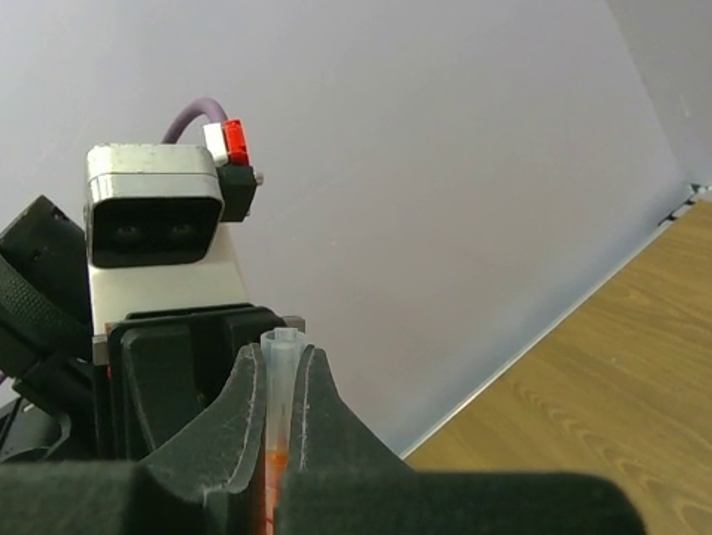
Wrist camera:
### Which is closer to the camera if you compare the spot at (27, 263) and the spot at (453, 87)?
The spot at (27, 263).

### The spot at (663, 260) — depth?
69.9 centimetres.

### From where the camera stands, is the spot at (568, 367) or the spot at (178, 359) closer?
The spot at (178, 359).

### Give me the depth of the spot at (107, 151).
17.9 centimetres.

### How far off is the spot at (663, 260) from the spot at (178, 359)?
65.8 centimetres.

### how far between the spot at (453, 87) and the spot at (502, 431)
37.8 centimetres.

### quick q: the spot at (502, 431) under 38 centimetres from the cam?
Nope.

